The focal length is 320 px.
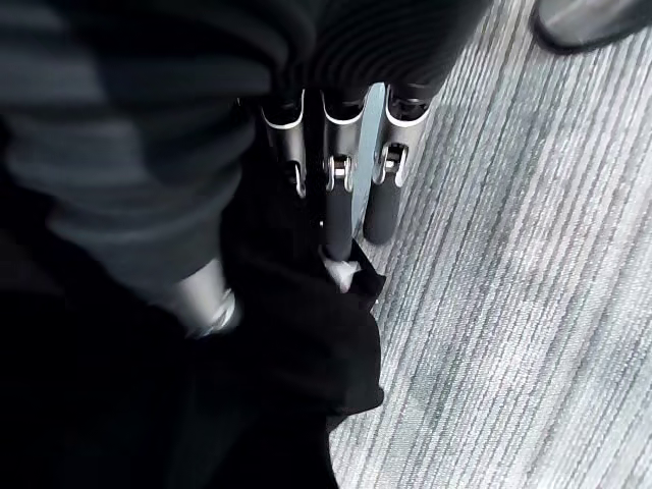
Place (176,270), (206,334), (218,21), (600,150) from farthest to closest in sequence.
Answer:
(600,150)
(206,334)
(176,270)
(218,21)

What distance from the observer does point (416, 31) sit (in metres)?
0.061

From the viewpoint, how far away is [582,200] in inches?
8.48

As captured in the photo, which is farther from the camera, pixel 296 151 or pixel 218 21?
pixel 296 151

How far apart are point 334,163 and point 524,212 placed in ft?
0.593

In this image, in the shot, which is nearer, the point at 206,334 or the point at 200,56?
the point at 200,56

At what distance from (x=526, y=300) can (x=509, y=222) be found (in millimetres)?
57

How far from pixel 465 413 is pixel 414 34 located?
27.2 centimetres

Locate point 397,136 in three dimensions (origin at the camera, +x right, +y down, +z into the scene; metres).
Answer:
(0.029, -0.041, 0.107)

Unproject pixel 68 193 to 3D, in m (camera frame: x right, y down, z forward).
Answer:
(-0.040, -0.011, 0.053)

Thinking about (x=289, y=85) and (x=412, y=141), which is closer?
(x=289, y=85)

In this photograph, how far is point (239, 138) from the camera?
63mm

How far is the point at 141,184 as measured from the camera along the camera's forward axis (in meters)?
0.055

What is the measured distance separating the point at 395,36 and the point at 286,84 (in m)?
0.026

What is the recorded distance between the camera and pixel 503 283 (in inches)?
9.29

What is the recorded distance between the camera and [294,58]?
2.43 inches

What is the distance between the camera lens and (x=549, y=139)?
0.219m

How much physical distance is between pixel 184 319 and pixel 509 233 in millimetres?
230

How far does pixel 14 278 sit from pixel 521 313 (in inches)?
10.88

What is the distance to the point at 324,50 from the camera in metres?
0.065

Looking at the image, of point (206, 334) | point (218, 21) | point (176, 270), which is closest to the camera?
point (218, 21)

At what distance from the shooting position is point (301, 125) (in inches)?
4.13

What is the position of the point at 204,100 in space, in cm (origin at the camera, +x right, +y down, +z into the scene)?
(-1.8, -2.7, 5.4)
